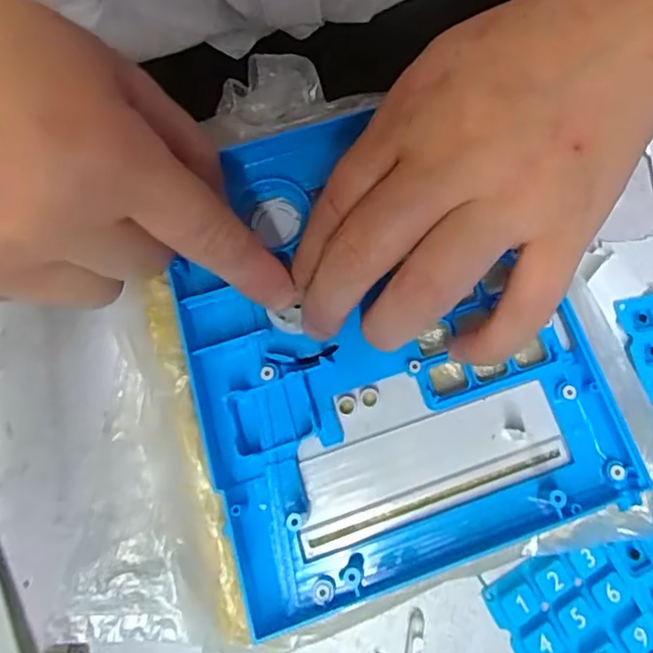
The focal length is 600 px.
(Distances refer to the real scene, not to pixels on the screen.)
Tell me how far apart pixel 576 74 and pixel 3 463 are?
25.3cm

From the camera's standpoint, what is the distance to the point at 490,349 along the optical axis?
7.35 inches

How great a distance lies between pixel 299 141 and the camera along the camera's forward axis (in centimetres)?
23.9

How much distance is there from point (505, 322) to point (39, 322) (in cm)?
19.4

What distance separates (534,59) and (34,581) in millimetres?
253

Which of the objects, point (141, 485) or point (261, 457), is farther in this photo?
point (141, 485)

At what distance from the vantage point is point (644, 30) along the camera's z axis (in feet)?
0.53

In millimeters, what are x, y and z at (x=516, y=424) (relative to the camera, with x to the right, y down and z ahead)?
(69, 33, 218)

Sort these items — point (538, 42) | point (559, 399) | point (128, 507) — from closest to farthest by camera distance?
point (538, 42) → point (559, 399) → point (128, 507)

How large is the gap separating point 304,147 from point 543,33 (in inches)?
4.14

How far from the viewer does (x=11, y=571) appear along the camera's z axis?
25.0cm

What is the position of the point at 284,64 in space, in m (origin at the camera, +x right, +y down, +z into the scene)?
(-0.018, -0.115, 0.249)

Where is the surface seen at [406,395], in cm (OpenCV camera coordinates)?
(3.0, 2.3, 22.4)

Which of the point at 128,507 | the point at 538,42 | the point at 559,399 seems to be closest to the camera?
the point at 538,42

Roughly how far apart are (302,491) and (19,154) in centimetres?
13.6

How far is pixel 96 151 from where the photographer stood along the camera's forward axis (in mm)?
154

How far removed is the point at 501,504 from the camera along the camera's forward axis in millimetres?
211

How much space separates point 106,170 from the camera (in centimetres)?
15.8

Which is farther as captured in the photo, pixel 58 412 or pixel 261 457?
pixel 58 412

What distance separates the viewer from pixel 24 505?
0.26 metres

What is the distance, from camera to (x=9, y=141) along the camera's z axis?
5.97 inches
